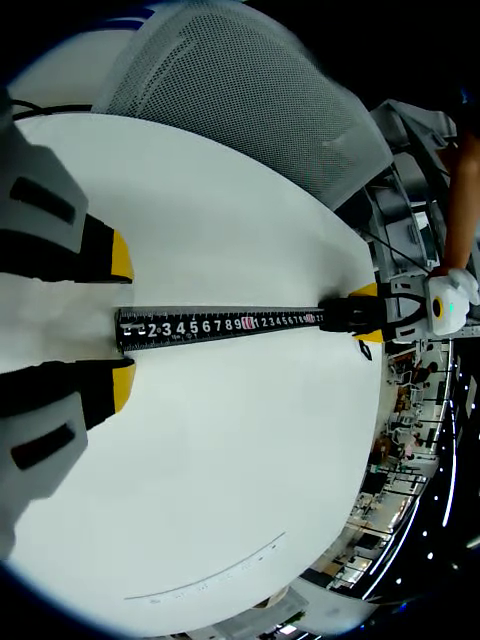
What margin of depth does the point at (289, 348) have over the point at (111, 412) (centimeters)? 14.8 centimeters.
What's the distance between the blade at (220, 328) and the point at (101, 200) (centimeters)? 13.5 centimeters.
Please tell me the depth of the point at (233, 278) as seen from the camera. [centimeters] 18.2 centimeters.
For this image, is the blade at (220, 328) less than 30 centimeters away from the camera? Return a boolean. True
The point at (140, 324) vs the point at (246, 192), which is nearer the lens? The point at (140, 324).
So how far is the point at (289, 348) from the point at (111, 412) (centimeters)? 18.8 centimeters.
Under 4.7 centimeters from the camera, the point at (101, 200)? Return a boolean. False
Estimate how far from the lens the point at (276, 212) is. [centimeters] 22.8 centimeters.
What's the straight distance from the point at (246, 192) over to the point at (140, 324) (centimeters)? 17.9 centimeters.
